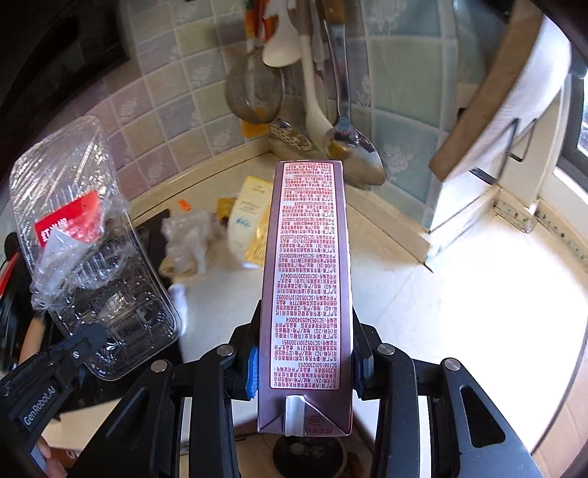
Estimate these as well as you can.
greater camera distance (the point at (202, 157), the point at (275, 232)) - The point at (202, 157).
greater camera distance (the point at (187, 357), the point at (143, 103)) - The point at (143, 103).
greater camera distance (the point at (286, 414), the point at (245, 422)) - The point at (245, 422).
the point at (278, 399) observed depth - 7.2cm.
